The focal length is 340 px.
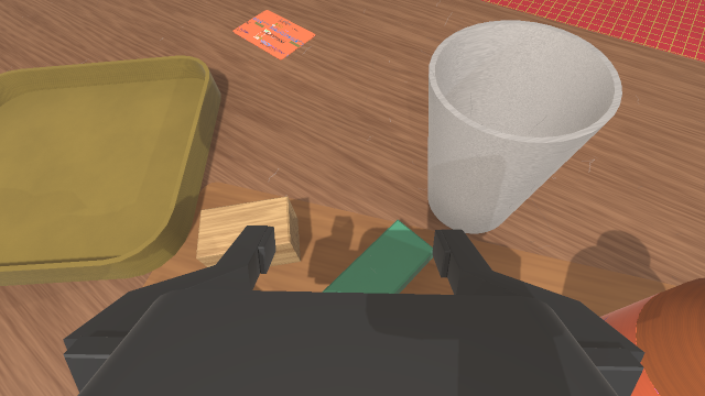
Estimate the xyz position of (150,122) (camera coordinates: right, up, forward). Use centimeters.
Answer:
(-19.0, 7.1, 32.2)

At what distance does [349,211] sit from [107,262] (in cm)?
16.5

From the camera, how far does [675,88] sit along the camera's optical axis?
30.5 centimetres

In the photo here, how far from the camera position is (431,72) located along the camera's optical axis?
0.17m

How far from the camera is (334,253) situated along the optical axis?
0.24 meters

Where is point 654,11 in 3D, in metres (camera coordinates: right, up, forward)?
(1.217, 0.751, 1.378)

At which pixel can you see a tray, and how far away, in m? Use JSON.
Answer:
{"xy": [100, 166], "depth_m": 0.298}

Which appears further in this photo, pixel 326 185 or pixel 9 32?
pixel 9 32

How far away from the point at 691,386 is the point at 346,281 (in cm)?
15.5

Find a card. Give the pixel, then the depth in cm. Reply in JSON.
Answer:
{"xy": [274, 34], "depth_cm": 38.6}

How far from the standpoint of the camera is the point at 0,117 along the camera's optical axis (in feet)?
1.12

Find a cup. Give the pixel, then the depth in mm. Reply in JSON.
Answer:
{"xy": [513, 99], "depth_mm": 216}

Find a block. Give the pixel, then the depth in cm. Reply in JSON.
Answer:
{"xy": [386, 263], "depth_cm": 22.0}

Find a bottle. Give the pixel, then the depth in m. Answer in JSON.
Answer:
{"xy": [668, 339], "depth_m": 0.116}

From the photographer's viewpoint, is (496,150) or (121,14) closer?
(496,150)

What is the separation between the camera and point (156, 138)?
31.1cm

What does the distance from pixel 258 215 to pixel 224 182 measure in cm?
7.9

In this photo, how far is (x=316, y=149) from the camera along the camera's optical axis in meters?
0.30

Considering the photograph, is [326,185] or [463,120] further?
[326,185]

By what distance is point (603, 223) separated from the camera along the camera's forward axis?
0.796ft

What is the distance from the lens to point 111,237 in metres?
0.26

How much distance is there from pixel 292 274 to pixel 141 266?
4.12 inches
